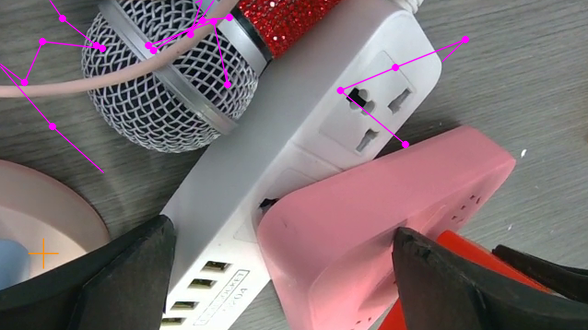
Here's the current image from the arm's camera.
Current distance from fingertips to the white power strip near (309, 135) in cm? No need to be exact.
4
